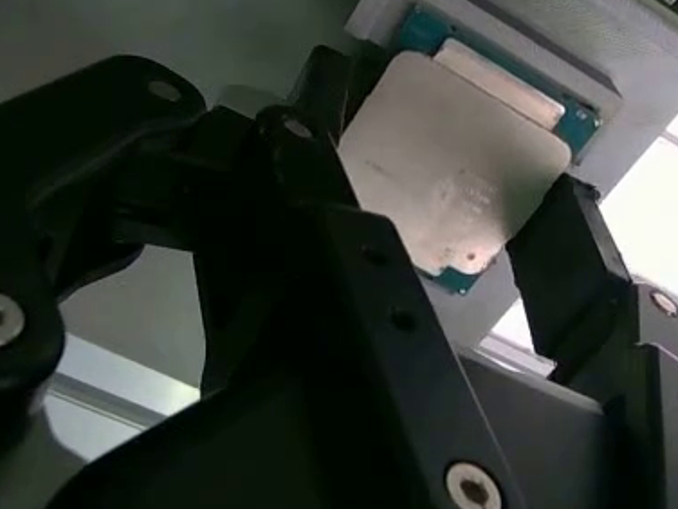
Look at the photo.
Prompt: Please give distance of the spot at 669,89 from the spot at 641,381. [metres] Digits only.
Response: 0.084

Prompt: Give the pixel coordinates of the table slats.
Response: not in this picture

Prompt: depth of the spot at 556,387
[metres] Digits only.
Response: 0.094

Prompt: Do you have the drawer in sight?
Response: nope

